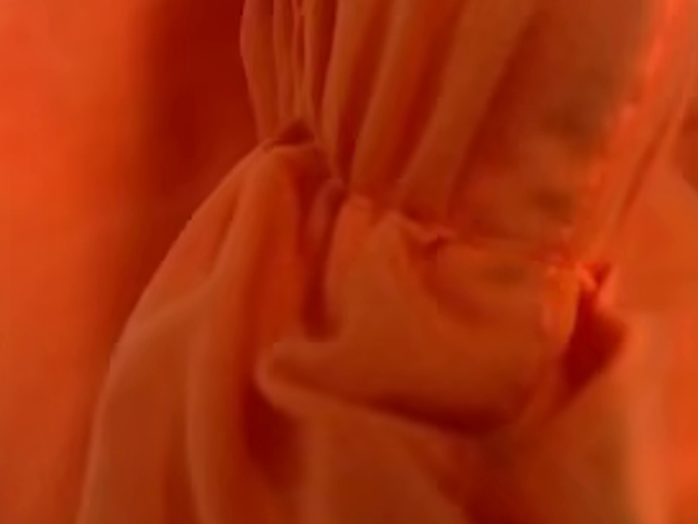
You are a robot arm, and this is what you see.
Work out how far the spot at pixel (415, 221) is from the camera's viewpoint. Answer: The camera is 7.2 cm from the spot at pixel (415, 221).
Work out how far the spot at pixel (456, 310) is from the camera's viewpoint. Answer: The camera is 7.1 cm from the spot at pixel (456, 310).
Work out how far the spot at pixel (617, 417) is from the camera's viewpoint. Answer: The camera is 7.3 cm from the spot at pixel (617, 417).
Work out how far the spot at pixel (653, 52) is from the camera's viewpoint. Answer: The camera is 7.0 cm from the spot at pixel (653, 52).
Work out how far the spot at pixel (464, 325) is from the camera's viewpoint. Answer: The camera is 7.1 cm from the spot at pixel (464, 325).
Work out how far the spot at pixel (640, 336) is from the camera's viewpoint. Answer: The camera is 7.6 cm from the spot at pixel (640, 336).
